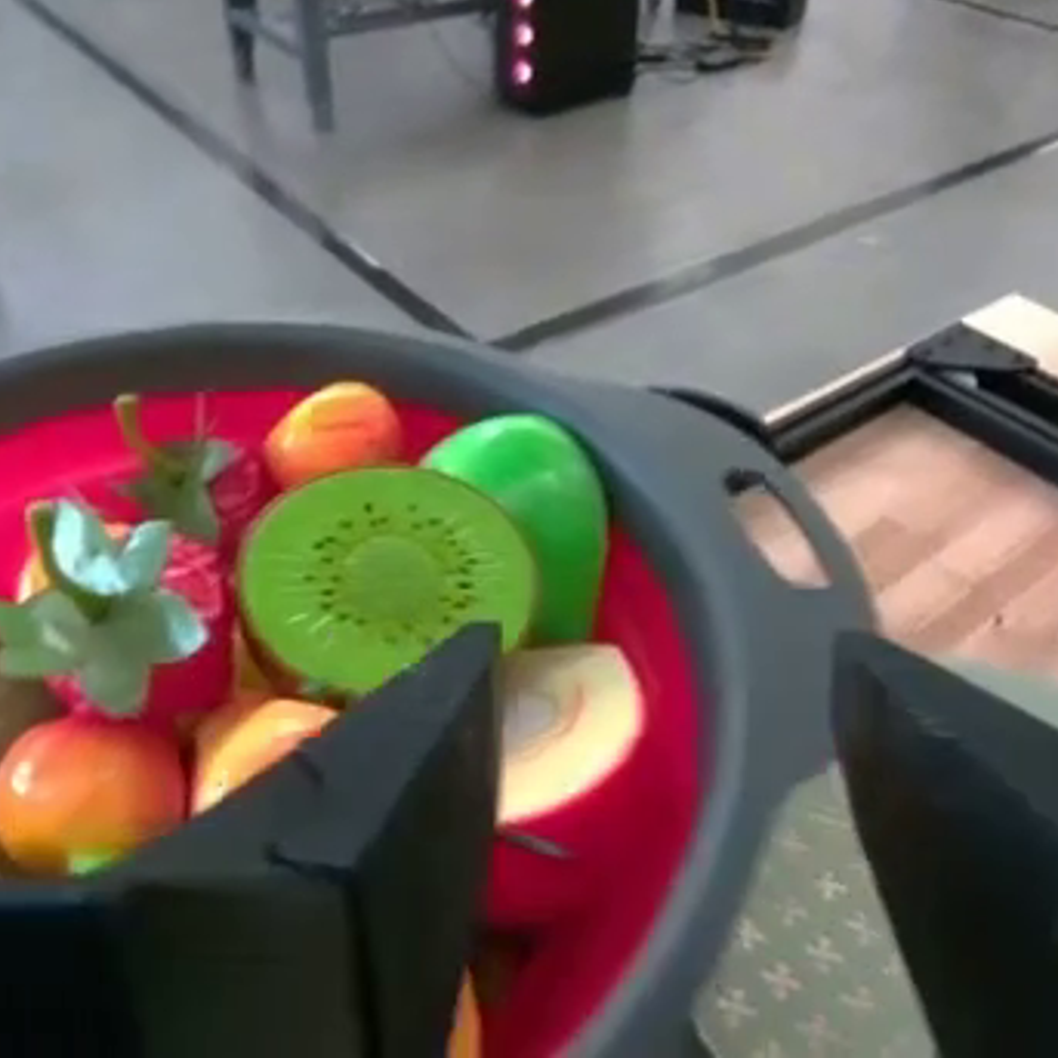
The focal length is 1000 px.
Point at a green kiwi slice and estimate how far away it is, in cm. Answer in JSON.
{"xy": [387, 559], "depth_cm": 17.4}
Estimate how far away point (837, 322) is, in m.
2.427
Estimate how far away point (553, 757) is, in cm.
16.3
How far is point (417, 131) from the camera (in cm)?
329.4
